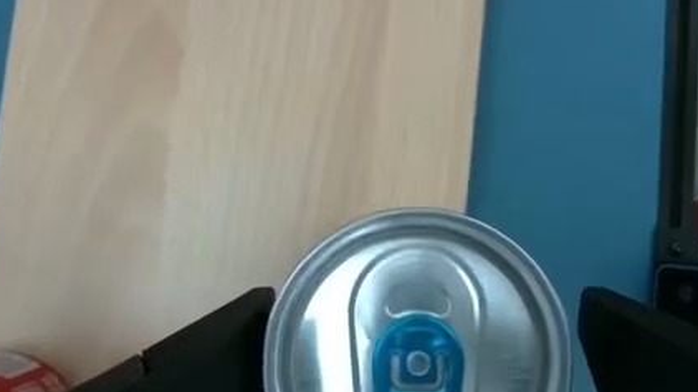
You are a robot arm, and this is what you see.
What's the move from fingertips to the board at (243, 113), per gripper axis? A rough figure will do. Spell it out. -> left by sixty-six millimetres / up by twenty millimetres / forward by one hundred twenty-four millimetres
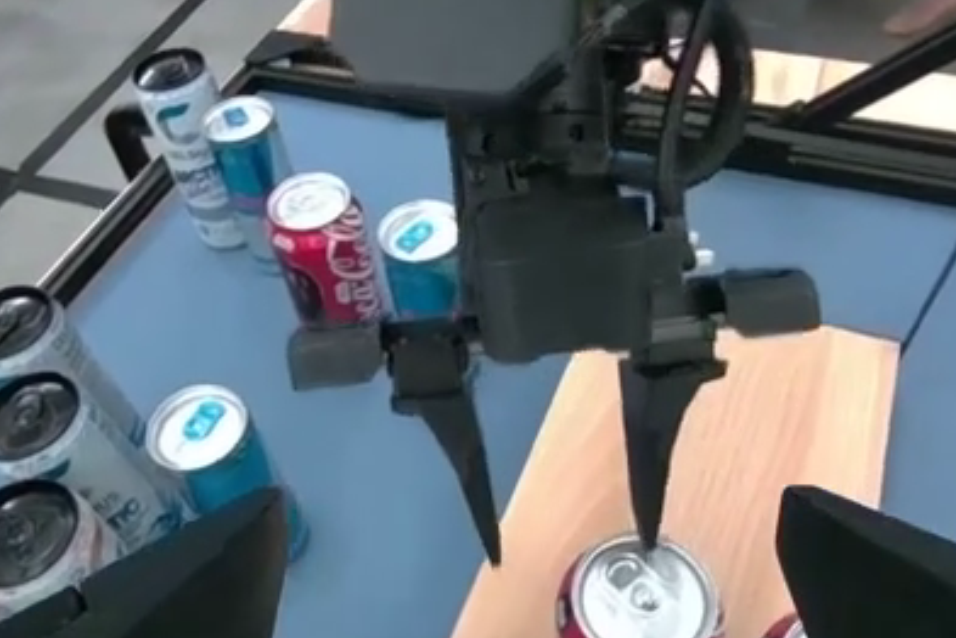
What's the move from fingertips to the red can, per gripper axis? A rough figure will do. Spell it out. -> right by fifty-five millimetres / down by one hundred twenty-six millimetres / forward by one hundred forty-two millimetres
